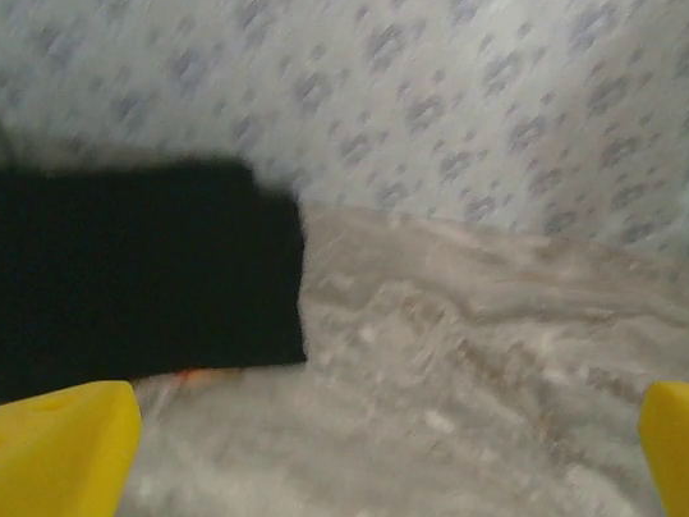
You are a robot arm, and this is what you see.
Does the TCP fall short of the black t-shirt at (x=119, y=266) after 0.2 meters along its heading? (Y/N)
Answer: Y
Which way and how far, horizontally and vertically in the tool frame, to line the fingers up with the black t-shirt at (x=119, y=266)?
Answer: Shift 0.251 meters left and 0.168 meters down.
